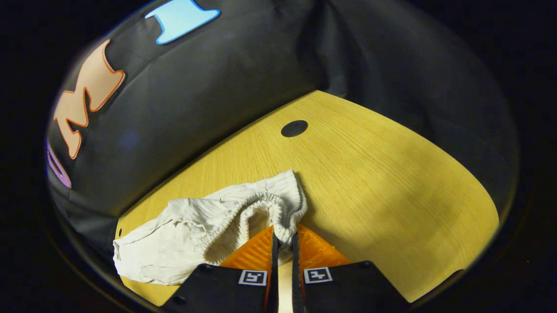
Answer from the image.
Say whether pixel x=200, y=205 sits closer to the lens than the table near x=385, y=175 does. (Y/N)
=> N.
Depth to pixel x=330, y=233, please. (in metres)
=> It's about 0.134 metres away.
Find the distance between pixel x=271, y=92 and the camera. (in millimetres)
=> Around 349 millimetres.
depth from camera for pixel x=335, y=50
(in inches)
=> The depth is 12.2 inches.
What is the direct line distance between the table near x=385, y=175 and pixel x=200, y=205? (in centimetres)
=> 25.4 centimetres or so.
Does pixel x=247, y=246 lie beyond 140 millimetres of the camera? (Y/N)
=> N.
